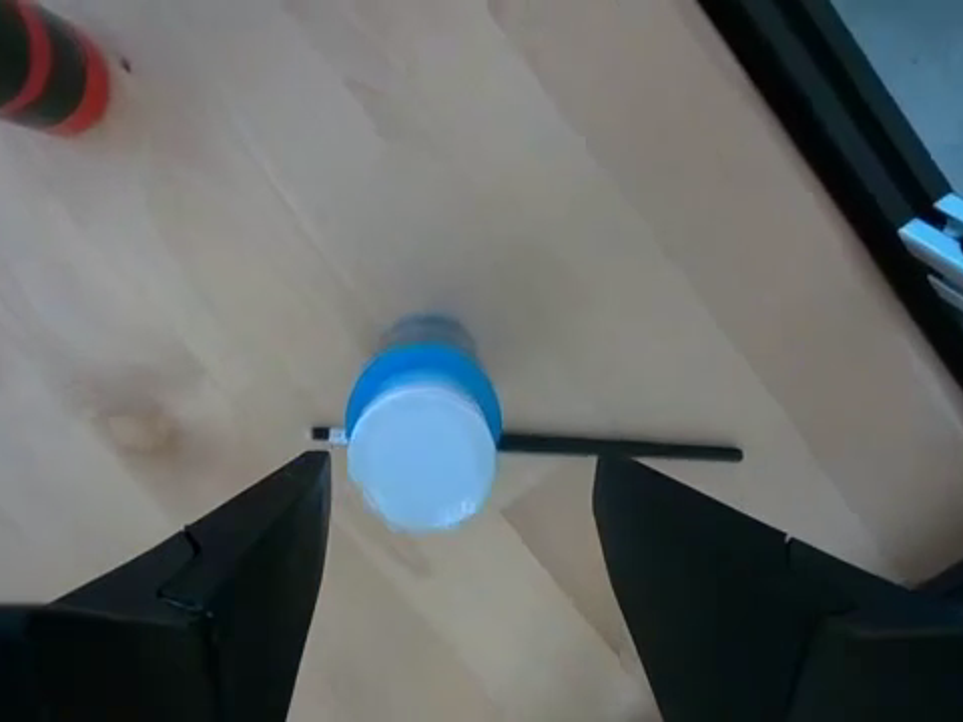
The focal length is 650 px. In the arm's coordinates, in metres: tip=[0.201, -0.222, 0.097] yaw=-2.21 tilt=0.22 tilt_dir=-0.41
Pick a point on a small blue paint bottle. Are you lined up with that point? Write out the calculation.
Small blue paint bottle: pixel (426, 426)
Spot straight below the gripper: (459, 469)
Error right in the image ≈ -0.006 m
Error up in the image ≈ 0.008 m
Image right, in the arm's axes = (cos(yaw), sin(yaw)) = (cos(-2.21), sin(-2.21)) = (-0.597, -0.803)
Image up, in the arm's axes = (-sin(yaw), cos(yaw)) = (0.803, -0.597)
Move = error right * image right + error up * image up = -0.006 * (-0.597, -0.803) + 0.008 * (0.803, -0.597) = (0.010, 0.000) m
Goal = tip + move = (0.201, -0.222) + (0.010, 0.000) = (0.211, -0.222) m
Length of the move = sqrt(0.010^2 + 0.000^2) = 0.010 m
Lined up (within 0.02 m)? 0.010 < 0.02, so yes
